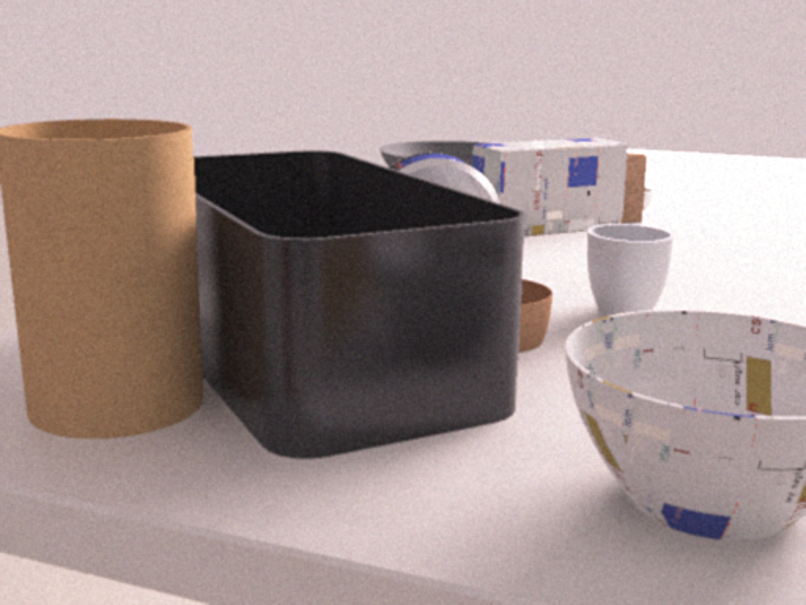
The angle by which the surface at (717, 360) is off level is 70°.
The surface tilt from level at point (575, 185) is 90°.
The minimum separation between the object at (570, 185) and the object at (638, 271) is 174 mm.
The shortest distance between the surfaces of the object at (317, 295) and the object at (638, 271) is 113 mm.
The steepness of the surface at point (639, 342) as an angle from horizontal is 76°.
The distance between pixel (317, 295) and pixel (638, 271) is 246 mm.
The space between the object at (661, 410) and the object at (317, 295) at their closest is 43 mm.
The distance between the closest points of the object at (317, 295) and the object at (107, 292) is 5 mm.
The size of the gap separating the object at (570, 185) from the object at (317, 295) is 193 mm.
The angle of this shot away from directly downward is 73°.
